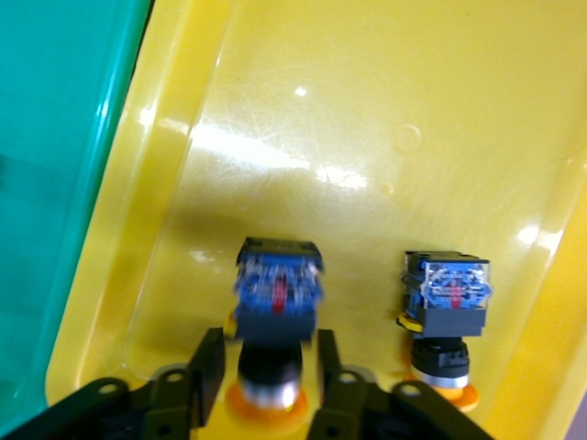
Relative to the camera, is the spot at pixel x=533, y=419 farther off than the spot at pixel x=41, y=389? True or false? Answer: true
Now find how far the yellow tray at x=304, y=120 is from the spot at pixel x=343, y=55. Measure in metres. Tell me briefly. Answer: I'd say 0.039 meters.
Please compute the straight-line distance between the spot at pixel x=389, y=406 and the spot at pixel x=41, y=389. Measure in metres. Tell me briefly. Answer: The distance is about 0.165 meters.
What is the depth value of the spot at pixel x=149, y=411 (metres)? Tell me briefly. Answer: The spot at pixel x=149, y=411 sits about 0.104 meters away.
how far away is the yellow tray at x=304, y=120 from the camera in this shot
Measure in metres. Tell me briefly. Answer: Close to 0.185 meters.
Say the depth of the spot at pixel x=389, y=406. Measure in metres. Tell me briefly. Answer: That's 0.107 meters.
